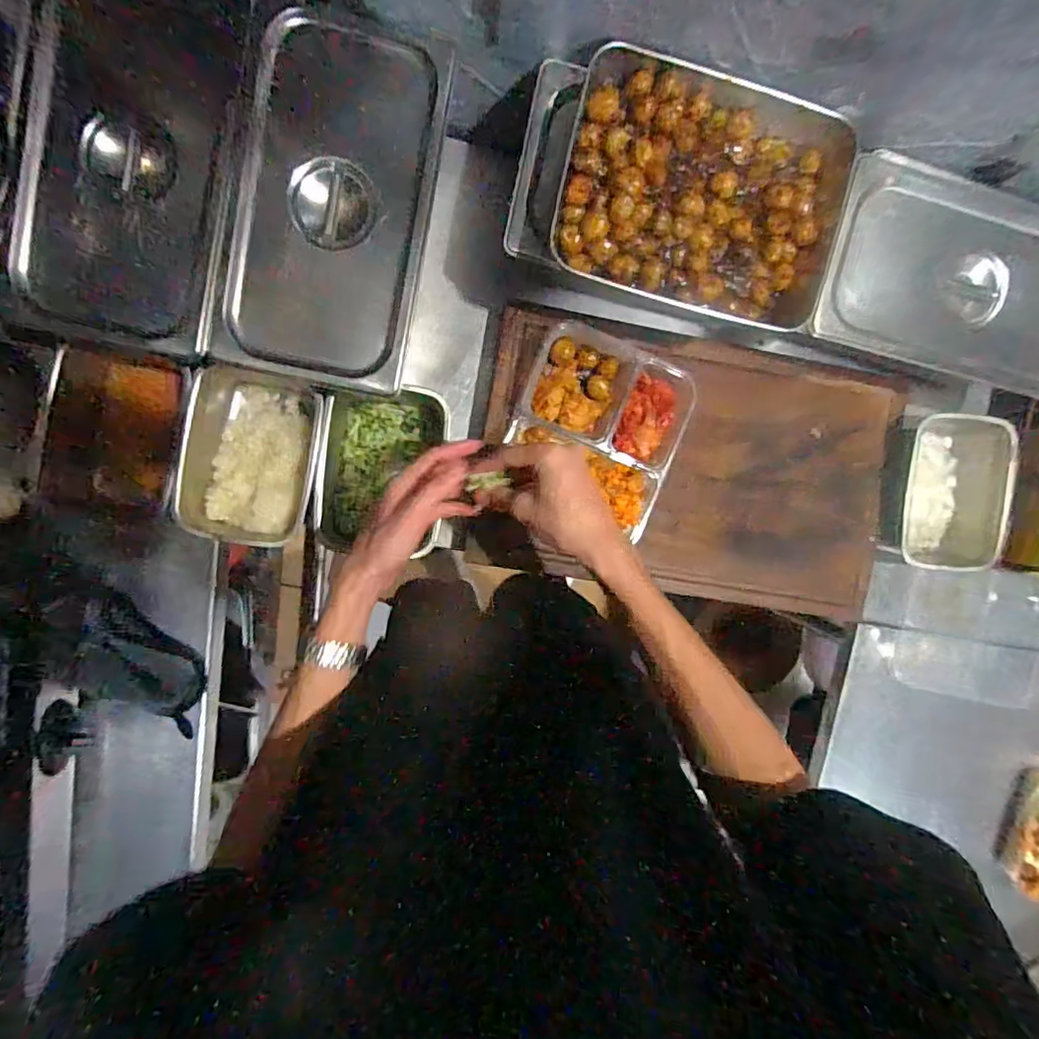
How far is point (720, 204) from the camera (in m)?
0.481
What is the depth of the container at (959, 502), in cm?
70.2
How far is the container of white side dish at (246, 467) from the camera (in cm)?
62.0
